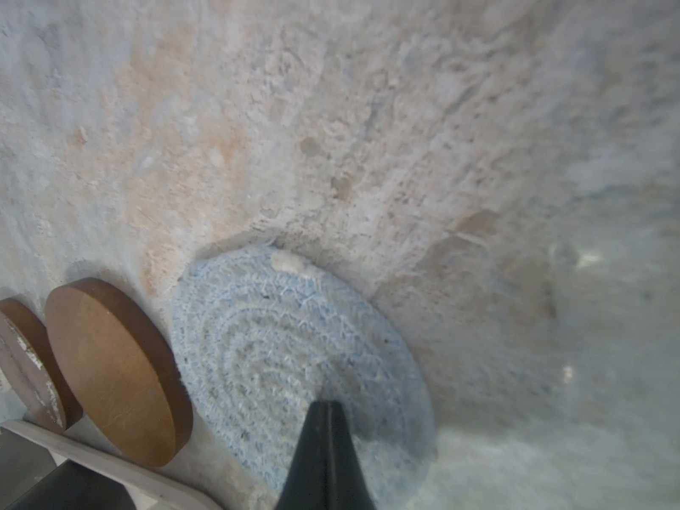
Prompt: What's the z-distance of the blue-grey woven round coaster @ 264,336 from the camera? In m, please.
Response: 0.096m

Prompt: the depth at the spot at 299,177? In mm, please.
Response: 81mm

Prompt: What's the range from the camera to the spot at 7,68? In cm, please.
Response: 12.0cm

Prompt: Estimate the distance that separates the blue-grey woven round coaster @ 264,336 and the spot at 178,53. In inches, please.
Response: 3.4in

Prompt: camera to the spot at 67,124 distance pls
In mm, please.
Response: 115mm

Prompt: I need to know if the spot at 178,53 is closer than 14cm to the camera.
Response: yes

